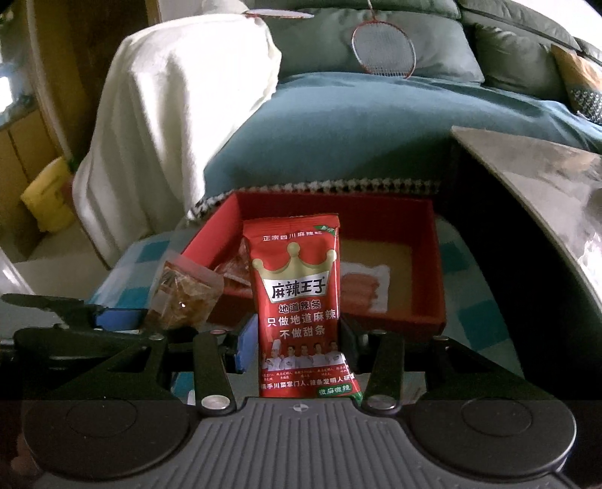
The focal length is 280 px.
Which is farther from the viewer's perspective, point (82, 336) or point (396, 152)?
point (396, 152)

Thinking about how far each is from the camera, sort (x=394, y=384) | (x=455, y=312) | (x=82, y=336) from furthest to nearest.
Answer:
1. (x=455, y=312)
2. (x=82, y=336)
3. (x=394, y=384)

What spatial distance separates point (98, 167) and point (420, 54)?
3.030 feet

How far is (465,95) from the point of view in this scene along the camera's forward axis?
19.58 inches

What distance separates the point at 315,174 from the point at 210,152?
15.6 cm

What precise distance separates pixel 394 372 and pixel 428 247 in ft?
0.852

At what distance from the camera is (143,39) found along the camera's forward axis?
0.297 m

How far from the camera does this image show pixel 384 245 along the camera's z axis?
0.374 m

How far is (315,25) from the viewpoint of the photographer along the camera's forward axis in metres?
0.664

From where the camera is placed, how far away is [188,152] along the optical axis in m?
0.333

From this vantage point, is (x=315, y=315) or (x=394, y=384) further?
(x=315, y=315)

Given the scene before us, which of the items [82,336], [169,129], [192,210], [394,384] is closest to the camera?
[394,384]

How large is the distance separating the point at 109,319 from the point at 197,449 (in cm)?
18.8

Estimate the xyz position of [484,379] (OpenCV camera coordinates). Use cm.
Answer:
(4.9, 3.4, 5.7)

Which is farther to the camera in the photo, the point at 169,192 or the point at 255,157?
the point at 169,192

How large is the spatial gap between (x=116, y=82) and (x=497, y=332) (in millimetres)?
639

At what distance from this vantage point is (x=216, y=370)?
2.72 inches

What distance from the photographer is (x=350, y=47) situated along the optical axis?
674 millimetres

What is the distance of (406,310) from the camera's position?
0.959 ft

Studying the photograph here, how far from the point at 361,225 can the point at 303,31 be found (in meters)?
0.716

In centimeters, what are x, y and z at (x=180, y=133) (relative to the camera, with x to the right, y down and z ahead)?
(-16.2, -16.2, 33.3)

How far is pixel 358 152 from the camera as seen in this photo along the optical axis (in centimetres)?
36.0

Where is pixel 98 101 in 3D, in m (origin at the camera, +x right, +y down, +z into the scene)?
(-1.403, -1.057, 1.369)
